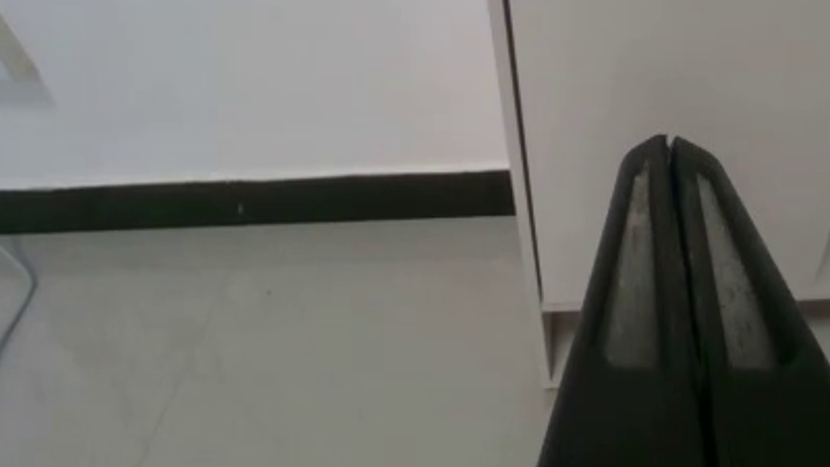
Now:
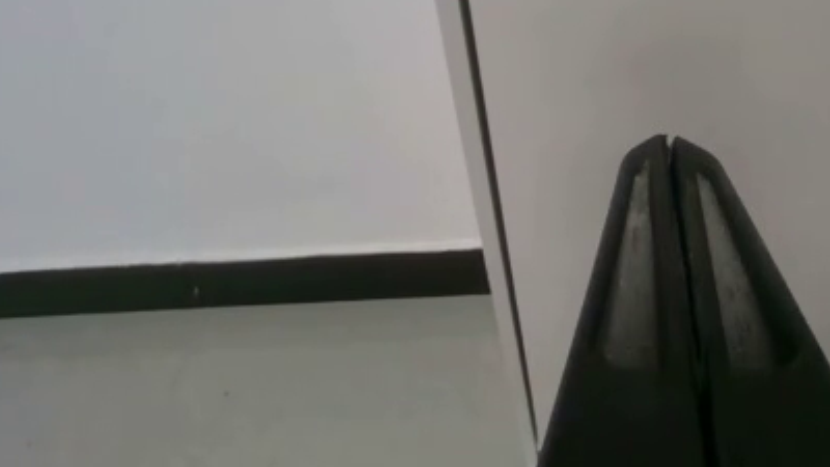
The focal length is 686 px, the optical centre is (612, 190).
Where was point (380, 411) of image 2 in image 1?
[406, 307]
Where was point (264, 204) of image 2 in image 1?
[304, 125]
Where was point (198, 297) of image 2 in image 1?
[241, 214]
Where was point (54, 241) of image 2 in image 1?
[118, 160]
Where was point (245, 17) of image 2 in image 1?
out of view
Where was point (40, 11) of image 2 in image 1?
out of view
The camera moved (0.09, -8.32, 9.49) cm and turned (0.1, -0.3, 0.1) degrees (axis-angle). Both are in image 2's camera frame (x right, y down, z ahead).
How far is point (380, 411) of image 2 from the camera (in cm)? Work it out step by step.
Same point in image 1: (406, 307)
Lens distortion: small
With the camera's turn undone = (406, 307) rotated by (-0.1, 0.3, -0.1) degrees = (410, 308)
Parallax in y = 308 - 411 = -103 px
Pixels from centre = 308 - 190 = 118 px
Depth = (focal length * move down - pixels from centre * move ahead) / parallax = (686 * (-8.32) - 118 * 9.49) / (-103) = (-5707.52 - 1119.82) / (-103) = -6827.34 / (-103) = 66.3 cm
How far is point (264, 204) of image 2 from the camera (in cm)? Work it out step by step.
Same point in image 1: (304, 125)
Lens distortion: small
With the camera's turn undone = (304, 125) rotated by (-0.1, 0.3, -0.1) degrees = (308, 127)
Parallax in y = 127 - 204 = -77 px
Pixels from centre = 127 - 190 = -63 px
Depth = (focal length * move down - pixels from centre * move ahead) / parallax = (686 * (-8.32) - (-63) * 9.49) / (-77) = (-5707.52 - (-597.87)) / (-77) = -5109.65 / (-77) = 66.4 cm
